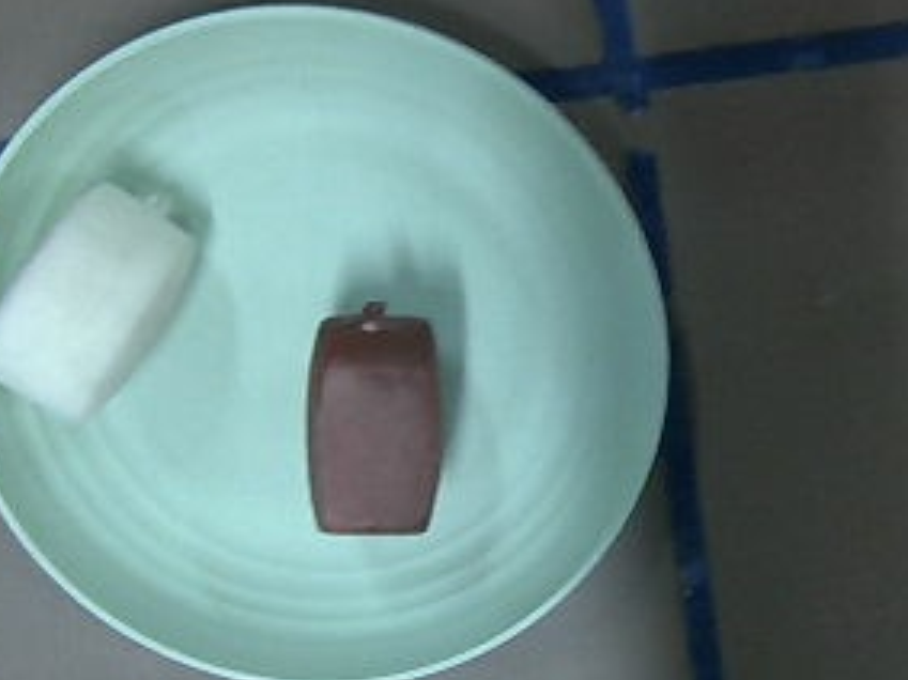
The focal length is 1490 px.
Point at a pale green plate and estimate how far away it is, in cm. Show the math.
Pixel: (351, 161)
Endpoints: (55, 95), (559, 598)
Apparent span = sqrt((559 - 55)**2 + (598 - 95)**2) = 712 px
True span ~ 19.9 cm
Depth = focal length * true span / apparent span = 1490 * 19.9 / 712 = 41.6 cm
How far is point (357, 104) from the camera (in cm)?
42.0
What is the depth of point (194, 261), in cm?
42.3
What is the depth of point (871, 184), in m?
0.437
